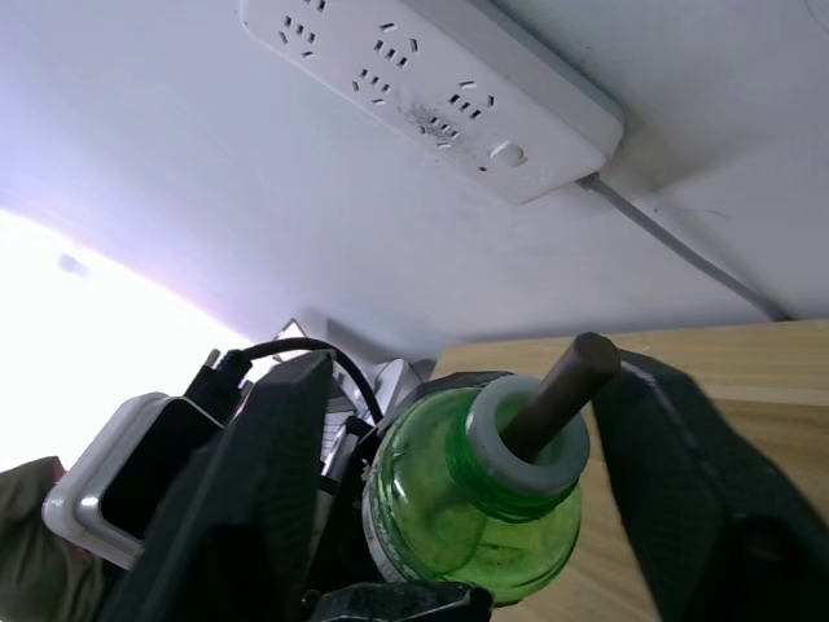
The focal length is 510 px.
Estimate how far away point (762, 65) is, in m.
0.202
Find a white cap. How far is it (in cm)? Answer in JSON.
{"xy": [560, 463], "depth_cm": 8.4}
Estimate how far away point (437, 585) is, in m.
0.091
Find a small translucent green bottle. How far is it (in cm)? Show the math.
Position in the image: (456, 511)
Edges: (456, 580), (501, 379)
Apparent size = √((501 − 456)² + (580 − 379)²) = 206 px
Physical size ≈ 3.7 cm
Distance = focal length × physical size / apparent size = 510 × 3.7 / 206 = 9.2 cm
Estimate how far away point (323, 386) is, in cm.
9.6
